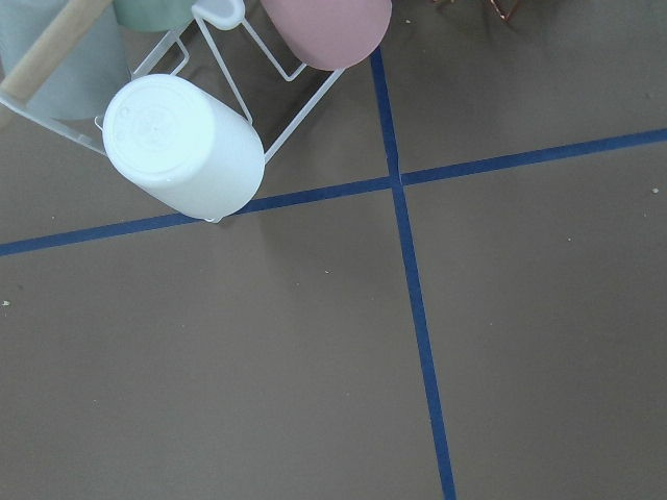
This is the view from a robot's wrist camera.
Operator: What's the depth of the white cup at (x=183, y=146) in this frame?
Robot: ~23.8cm.
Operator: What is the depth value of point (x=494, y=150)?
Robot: ~38.9cm.
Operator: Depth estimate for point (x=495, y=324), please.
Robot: ~38.5cm.
